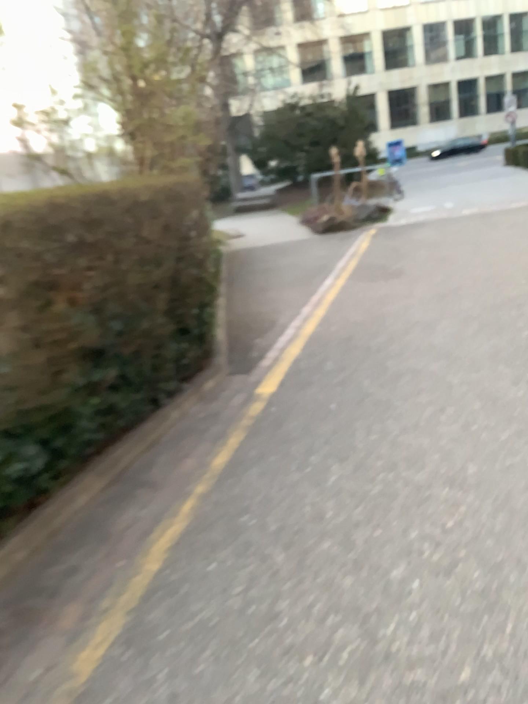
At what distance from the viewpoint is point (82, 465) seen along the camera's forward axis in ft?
10.3

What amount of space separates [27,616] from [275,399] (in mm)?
2100

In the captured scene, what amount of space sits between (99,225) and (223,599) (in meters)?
1.91

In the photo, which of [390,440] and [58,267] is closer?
[58,267]

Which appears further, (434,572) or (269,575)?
(269,575)

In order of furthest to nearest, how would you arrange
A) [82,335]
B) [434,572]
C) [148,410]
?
[148,410]
[82,335]
[434,572]

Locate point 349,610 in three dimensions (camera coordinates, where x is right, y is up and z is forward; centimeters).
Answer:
(28, -87, 194)

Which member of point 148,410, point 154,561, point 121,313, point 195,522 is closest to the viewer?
point 154,561

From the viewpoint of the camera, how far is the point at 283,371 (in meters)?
4.45

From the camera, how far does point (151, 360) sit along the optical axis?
12.3 ft

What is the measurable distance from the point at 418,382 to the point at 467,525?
161 centimetres

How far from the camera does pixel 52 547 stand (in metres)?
2.60

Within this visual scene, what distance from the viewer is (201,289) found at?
4.44 meters

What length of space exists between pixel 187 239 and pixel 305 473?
198cm

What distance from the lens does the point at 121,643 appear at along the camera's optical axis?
6.47 ft

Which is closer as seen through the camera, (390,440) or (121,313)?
(390,440)

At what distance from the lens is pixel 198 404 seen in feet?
13.4

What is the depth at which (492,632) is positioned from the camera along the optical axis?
5.78 ft

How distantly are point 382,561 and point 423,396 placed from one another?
1.60 metres

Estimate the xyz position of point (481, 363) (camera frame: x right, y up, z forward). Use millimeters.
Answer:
(1436, -123, 3900)

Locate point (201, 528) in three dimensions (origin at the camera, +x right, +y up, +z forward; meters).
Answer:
(-0.27, -0.80, 2.57)

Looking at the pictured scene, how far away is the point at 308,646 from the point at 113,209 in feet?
7.59

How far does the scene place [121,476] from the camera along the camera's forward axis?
3172 mm
